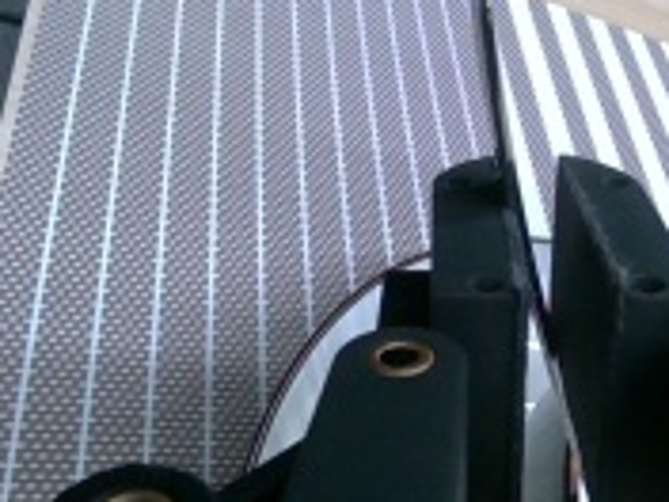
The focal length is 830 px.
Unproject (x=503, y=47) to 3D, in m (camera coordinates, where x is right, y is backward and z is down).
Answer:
(0.069, -0.325, -0.083)

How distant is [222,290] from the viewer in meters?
0.216

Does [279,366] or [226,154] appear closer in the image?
[279,366]

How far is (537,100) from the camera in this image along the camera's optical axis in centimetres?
31.3

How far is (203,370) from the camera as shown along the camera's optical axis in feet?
0.667

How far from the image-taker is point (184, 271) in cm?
21.6

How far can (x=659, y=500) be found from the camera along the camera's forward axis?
78 millimetres

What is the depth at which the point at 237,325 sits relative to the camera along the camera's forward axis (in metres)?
0.213

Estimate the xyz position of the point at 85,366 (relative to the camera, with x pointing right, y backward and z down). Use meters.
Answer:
(-0.053, -0.194, 0.025)

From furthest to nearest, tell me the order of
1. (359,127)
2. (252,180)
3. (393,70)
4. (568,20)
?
(568,20), (393,70), (359,127), (252,180)

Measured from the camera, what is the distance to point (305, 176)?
248 mm

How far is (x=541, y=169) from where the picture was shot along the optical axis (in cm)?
29.1

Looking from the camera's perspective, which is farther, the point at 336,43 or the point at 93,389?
the point at 336,43

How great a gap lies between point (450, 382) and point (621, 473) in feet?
0.081

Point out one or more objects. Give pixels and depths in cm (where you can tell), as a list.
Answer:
- placemat (222, 96): 25.2 cm
- thin handle (488, 66)

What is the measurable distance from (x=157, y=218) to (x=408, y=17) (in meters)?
0.142

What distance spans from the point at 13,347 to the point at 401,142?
133mm

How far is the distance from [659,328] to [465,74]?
24.5cm
